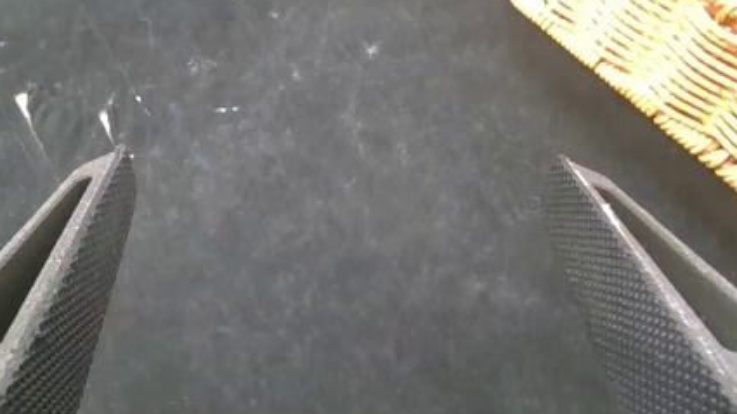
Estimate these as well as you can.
the spot at pixel (186, 281) z-depth: 223 mm
the spot at pixel (297, 349) z-depth: 214 mm
the spot at pixel (736, 4) z-depth: 192 mm
the spot at pixel (500, 262) z-depth: 228 mm
